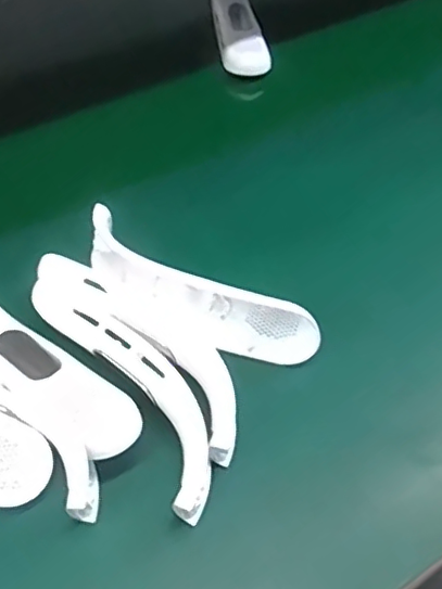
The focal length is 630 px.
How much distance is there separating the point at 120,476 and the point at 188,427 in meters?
0.06

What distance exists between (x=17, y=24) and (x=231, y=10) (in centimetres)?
188.1

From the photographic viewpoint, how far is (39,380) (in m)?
0.41

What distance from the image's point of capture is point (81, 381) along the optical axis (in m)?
0.41

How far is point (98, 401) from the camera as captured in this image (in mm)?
398

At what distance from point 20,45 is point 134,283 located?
2.26 m

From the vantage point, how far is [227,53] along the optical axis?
699 mm

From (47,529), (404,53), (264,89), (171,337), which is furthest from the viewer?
(404,53)

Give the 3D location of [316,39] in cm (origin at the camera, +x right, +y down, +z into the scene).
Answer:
(11.2, -30.0, 75.6)

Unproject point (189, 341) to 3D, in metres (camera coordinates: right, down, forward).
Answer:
(-0.023, 0.034, 0.449)

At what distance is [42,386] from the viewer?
16.00 inches

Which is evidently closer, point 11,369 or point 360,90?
point 11,369

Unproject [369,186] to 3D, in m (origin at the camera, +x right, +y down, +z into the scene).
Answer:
(0.152, -0.111, 0.655)

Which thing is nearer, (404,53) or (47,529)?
(47,529)

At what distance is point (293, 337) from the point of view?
0.46 metres

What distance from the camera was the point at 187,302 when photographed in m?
0.47

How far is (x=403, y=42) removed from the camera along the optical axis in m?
0.78

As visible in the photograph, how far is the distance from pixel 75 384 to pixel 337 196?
35.2cm

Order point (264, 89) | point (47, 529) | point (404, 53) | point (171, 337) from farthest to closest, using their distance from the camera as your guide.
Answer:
1. point (404, 53)
2. point (264, 89)
3. point (171, 337)
4. point (47, 529)

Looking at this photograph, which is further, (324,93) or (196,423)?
(324,93)

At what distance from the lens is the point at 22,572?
364 mm

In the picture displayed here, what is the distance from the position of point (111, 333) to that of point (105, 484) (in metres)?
0.10

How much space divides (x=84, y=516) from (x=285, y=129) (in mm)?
443
